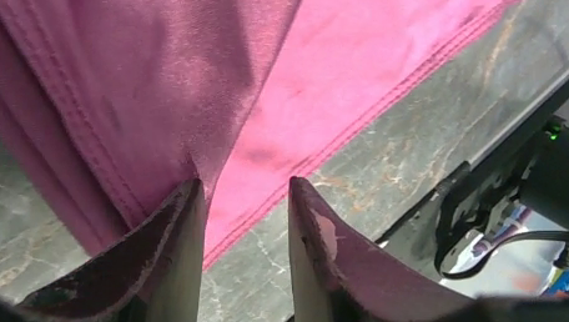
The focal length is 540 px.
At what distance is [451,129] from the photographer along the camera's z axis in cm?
28.7

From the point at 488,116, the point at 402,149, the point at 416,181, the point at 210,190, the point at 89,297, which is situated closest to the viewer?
the point at 89,297

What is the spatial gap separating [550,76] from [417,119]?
168 mm

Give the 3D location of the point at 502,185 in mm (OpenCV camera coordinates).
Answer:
(144, 16, 370)

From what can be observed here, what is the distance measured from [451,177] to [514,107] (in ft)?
0.217

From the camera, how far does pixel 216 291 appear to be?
20.6 cm

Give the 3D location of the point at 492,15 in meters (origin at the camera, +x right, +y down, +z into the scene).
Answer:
(0.092, -0.065, 0.242)

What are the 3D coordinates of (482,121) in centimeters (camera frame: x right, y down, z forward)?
(11.4, -2.3, 31.8)

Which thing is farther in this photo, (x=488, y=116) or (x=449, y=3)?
(x=488, y=116)

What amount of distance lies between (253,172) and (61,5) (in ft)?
0.292

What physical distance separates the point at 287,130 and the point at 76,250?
0.075 m

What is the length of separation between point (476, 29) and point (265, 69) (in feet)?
0.415

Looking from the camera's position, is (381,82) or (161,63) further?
(381,82)

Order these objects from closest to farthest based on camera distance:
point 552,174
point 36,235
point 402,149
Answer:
point 36,235, point 402,149, point 552,174

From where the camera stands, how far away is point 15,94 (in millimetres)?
103

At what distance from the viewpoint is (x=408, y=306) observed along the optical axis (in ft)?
0.225

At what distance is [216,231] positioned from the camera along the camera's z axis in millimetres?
177

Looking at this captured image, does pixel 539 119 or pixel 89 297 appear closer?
pixel 89 297

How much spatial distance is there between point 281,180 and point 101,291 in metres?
0.117

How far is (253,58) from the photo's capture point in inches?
5.79

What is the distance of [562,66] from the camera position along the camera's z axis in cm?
37.5

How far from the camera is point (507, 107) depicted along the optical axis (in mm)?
336

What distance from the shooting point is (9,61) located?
0.099 metres
